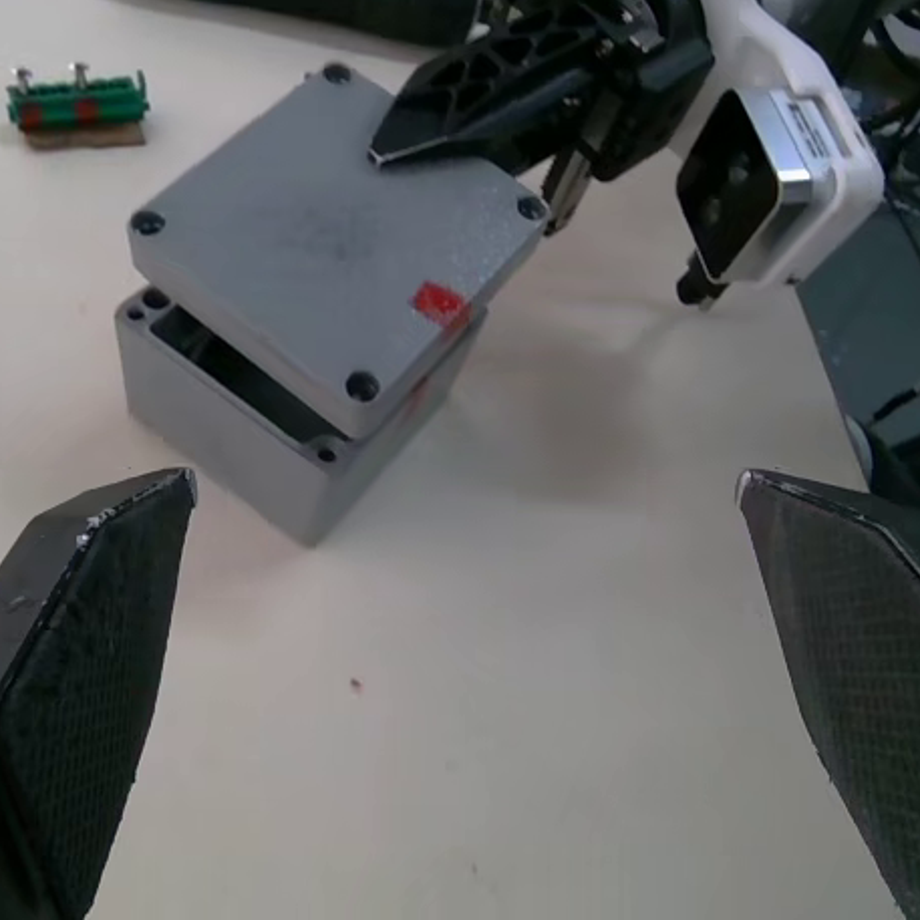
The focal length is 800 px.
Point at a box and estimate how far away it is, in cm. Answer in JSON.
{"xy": [274, 433], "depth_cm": 18.1}
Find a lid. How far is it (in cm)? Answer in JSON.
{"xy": [327, 246], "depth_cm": 17.8}
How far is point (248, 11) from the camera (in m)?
0.363
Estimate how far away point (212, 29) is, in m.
0.350
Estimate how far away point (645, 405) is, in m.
0.270
